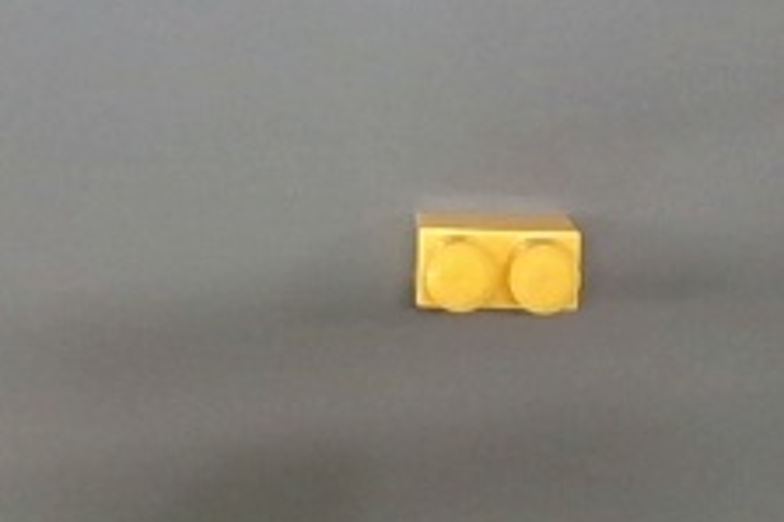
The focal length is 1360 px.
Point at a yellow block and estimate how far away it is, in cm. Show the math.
Pixel: (474, 257)
Edges: (418, 264), (579, 264)
Size in the image = 579 - 418 = 161 px
True size ~ 6.0 cm
Distance from the camera = focal length * true size / size in the image = 1360 * 6.0 / 161 = 50.7 cm
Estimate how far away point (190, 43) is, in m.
0.550
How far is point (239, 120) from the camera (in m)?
0.554
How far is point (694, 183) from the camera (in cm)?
55.1
